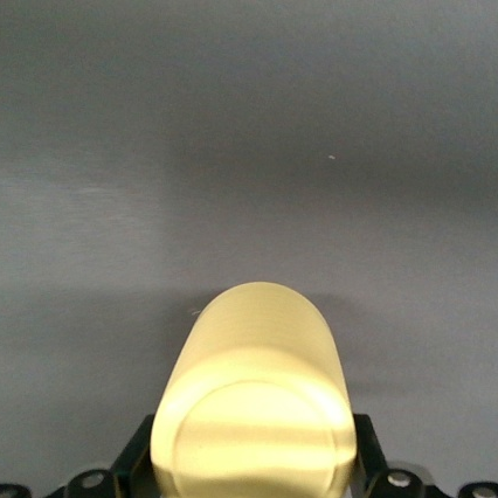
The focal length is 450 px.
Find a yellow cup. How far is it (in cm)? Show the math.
Position in the image: (253, 441)
Edges: (168, 382), (355, 456)
Apparent size = √((355 − 168)² + (456 − 382)²) = 201 px
True size ≈ 5.9 cm
Distance = focal length × true size / apparent size = 450 × 5.9 / 201 = 13.2 cm
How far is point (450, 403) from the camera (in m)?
0.242
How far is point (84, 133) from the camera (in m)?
0.227
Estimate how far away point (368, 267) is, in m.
0.235
